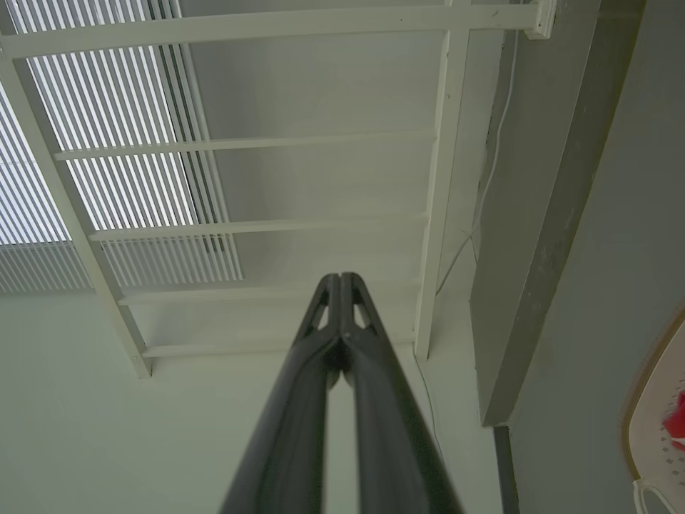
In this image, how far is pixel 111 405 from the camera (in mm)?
1030

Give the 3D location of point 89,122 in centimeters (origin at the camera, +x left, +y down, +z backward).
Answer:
(57.1, -30.4, -75.3)

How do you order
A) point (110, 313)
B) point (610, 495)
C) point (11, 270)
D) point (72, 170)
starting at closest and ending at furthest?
point (610, 495)
point (72, 170)
point (110, 313)
point (11, 270)

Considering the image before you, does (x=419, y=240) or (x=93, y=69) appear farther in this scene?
(x=419, y=240)

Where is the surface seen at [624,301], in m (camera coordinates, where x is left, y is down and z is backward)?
(-0.476, 0.075, -0.594)

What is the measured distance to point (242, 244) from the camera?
1.096 meters

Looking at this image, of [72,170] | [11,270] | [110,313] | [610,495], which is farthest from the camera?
[11,270]

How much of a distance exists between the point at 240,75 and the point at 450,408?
1.092m

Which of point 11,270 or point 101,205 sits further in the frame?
point 11,270

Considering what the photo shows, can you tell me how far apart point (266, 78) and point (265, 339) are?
2.385 feet

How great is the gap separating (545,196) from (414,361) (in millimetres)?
600

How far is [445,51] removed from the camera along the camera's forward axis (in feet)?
2.170

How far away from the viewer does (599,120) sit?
594 millimetres

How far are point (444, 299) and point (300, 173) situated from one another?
0.592 metres

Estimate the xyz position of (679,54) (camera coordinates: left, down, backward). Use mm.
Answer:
(-461, -276, -464)

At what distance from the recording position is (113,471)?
96.7 centimetres

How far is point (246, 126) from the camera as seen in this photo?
3.044ft

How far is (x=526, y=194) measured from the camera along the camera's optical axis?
0.750 m

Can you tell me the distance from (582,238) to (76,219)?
110.4cm

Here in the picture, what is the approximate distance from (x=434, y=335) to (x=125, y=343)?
0.924 meters

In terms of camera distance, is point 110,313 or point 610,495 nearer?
point 610,495

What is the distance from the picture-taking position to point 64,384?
1.049 m

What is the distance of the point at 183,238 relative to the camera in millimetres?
956
